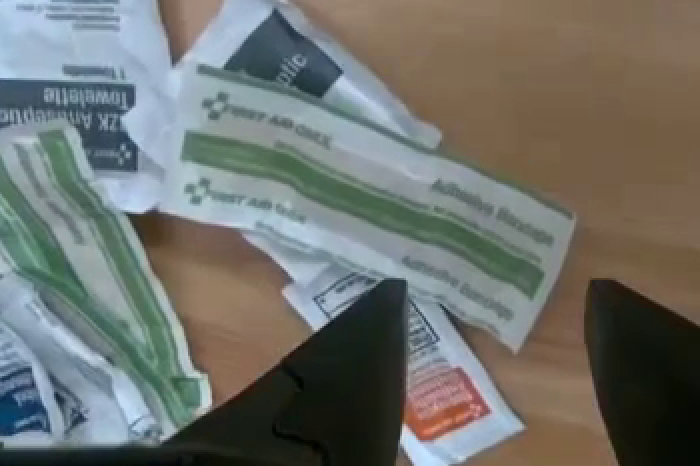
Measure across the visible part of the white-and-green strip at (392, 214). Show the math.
True span ≈ 9.3 cm
Opposite edges: (179, 129), (555, 280)
Span in the image = √((555 − 179)² + (280 − 129)²) = 405 px
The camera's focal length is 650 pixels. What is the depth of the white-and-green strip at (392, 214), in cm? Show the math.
Depth = focal length × true span / span in the image = 650 × 9.3 / 405 = 14.9 cm
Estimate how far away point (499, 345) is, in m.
0.157
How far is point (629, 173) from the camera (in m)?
0.139
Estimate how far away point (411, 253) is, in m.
0.151
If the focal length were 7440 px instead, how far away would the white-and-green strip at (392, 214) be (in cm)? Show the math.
Depth = focal length × true span / span in the image = 7440 × 9.3 / 405 = 170.8 cm
